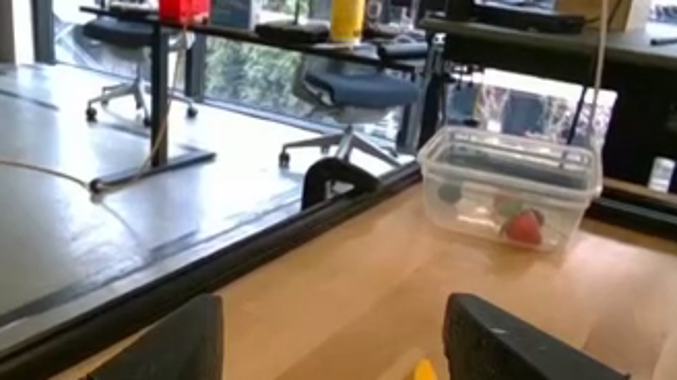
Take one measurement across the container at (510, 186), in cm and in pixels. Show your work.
Real size ≈ 14.6 cm
Edges: (424, 173), (589, 203)
Size in the image = √((589 - 424)² + (203 - 173)²) = 168 px
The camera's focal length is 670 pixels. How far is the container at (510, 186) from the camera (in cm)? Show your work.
Depth = focal length × real size / size in the image = 670 × 14.6 / 168 = 58.2 cm
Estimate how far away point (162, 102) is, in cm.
319.0
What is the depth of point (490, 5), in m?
1.18
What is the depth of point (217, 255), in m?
0.52
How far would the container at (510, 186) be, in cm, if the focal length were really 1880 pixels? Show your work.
Depth = focal length × real size / size in the image = 1880 × 14.6 / 168 = 163.4 cm
